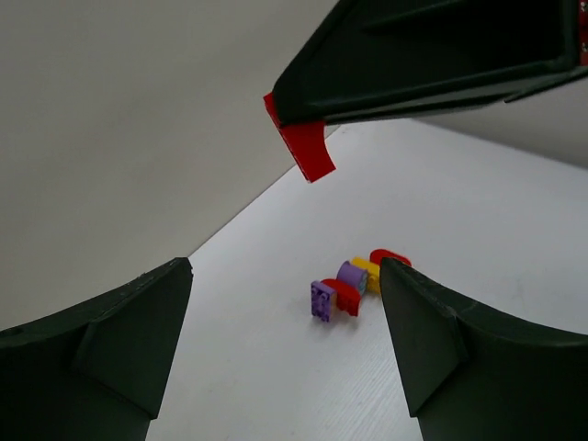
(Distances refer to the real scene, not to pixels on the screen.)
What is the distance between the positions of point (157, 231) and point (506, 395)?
571mm

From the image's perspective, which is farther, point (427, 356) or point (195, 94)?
point (195, 94)

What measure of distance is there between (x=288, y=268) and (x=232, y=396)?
0.681 feet

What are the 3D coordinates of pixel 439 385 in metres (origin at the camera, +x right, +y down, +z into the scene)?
(0.036, 0.040, 0.089)

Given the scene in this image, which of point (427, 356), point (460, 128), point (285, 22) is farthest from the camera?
point (460, 128)

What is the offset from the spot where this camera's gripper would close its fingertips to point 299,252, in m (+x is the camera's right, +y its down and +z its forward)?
(0.010, 0.029, 0.460)

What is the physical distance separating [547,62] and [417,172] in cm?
62.4

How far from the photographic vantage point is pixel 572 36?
0.313ft

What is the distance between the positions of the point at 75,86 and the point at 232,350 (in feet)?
1.271

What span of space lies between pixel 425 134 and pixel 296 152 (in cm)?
71.8

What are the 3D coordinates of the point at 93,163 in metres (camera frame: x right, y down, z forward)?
(-0.259, -0.078, 0.454)

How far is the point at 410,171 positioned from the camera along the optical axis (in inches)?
27.53

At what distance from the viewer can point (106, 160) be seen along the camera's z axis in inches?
18.26

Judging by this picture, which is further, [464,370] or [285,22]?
[285,22]

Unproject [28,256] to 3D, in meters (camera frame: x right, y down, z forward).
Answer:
(-0.333, 0.039, 0.440)

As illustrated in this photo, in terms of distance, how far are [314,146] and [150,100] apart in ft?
1.394

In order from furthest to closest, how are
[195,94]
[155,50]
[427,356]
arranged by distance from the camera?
[195,94]
[155,50]
[427,356]

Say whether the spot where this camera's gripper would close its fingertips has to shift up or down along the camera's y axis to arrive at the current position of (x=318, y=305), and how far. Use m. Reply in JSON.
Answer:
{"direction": "down", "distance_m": 0.093}

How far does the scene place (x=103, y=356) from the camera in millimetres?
85

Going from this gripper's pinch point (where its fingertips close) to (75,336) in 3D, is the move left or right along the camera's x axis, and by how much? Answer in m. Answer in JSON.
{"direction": "left", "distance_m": 0.041}

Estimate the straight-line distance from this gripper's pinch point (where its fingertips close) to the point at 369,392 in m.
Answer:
0.367

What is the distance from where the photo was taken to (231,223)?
0.677 metres

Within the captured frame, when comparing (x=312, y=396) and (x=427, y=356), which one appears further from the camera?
(x=312, y=396)

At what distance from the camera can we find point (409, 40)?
0.109 m

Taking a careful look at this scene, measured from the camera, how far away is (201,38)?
0.492 metres

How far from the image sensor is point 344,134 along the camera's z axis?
2.666ft

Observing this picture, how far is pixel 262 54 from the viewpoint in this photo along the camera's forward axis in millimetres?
580
